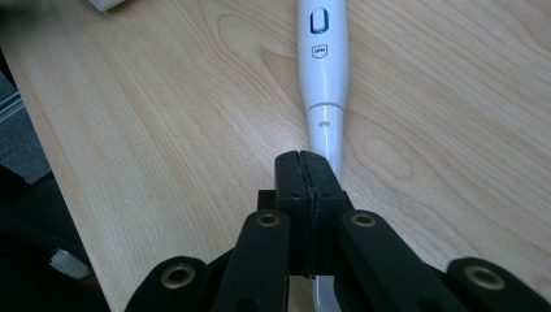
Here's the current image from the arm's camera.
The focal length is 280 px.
Between the point at (528, 196) and the point at (460, 79), which is nearer the lens? Reply in plain English.
Answer: The nearer one is the point at (528, 196).
I need the actual distance from the point at (381, 128) to the point at (118, 57), not the on-screen one. Measure in inches. Reply in plain English.
Answer: Around 6.3 inches, point to point.
Work out how far the point at (173, 51) is from the camera's viewpoint. Measure in inches. Reply in plain English.
Answer: I'd say 6.7 inches.
